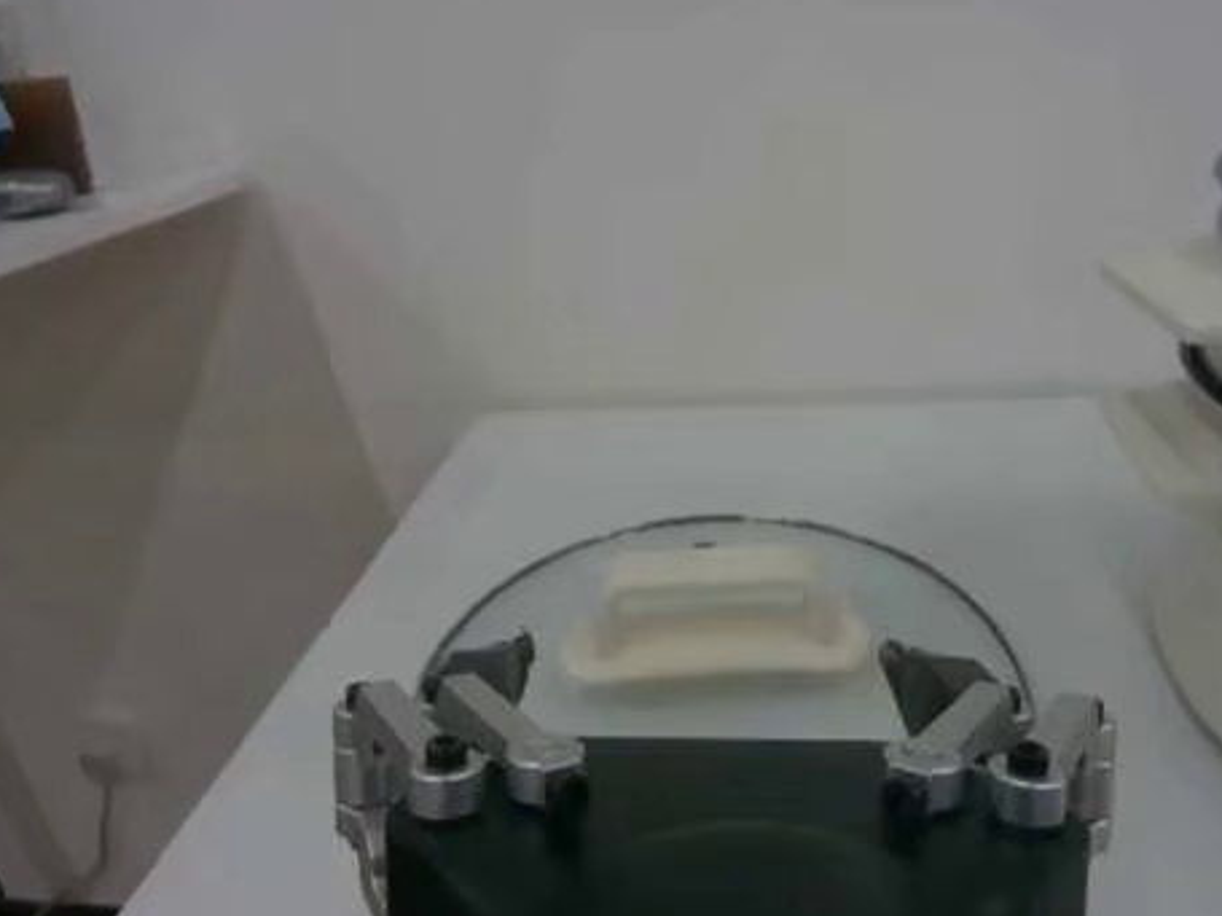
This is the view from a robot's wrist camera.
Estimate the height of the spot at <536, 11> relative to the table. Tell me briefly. Its height is 28.9 centimeters.
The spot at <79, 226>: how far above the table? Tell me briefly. Its height is 20.2 centimeters.
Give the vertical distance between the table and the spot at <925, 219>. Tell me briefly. It's 13.2 centimeters up.
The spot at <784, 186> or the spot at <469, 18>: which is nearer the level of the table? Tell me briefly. The spot at <784, 186> is lower.
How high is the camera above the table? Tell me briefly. It's 30.4 centimeters up.
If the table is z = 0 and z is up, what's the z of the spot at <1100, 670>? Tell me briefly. It's 0.0 centimeters up.
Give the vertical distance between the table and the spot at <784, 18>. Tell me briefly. It's 27.0 centimeters up.
